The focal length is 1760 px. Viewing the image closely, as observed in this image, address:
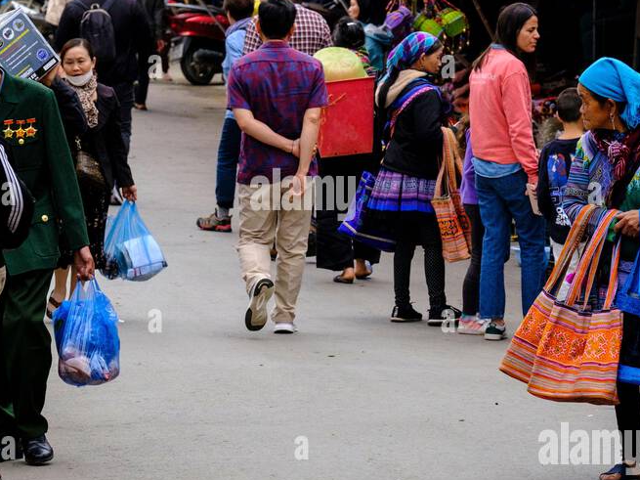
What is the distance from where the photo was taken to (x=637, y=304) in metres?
6.86

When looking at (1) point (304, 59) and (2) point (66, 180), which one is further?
(1) point (304, 59)

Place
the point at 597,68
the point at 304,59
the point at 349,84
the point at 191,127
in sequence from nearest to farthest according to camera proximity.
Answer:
1. the point at 597,68
2. the point at 304,59
3. the point at 349,84
4. the point at 191,127

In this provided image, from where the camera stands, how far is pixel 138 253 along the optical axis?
983 cm

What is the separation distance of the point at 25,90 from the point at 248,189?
9.67 feet

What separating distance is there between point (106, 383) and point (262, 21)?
92.1 inches

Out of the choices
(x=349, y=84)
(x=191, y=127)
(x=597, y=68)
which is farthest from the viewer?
(x=191, y=127)

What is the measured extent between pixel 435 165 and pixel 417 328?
1.02 m

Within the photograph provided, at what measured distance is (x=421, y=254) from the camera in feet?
45.3

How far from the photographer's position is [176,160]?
55.7 ft

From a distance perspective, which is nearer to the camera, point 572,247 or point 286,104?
point 572,247

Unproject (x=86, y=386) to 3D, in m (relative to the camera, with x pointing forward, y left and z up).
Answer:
(8.42, 1.12, -0.70)

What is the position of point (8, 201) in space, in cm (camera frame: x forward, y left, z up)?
(667, 119, 15)

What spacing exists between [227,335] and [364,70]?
255 centimetres

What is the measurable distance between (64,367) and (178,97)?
13.6 meters

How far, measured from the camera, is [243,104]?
10.1 meters

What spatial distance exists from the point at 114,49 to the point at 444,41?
270cm

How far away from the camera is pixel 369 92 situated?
12012 mm

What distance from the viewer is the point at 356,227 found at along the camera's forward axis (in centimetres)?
1113

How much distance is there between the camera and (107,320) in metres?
7.71

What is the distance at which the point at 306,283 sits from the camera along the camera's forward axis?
1236 centimetres

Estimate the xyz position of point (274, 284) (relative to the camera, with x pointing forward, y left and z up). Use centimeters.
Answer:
(1044, 27, -27)

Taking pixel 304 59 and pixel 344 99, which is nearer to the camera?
pixel 304 59
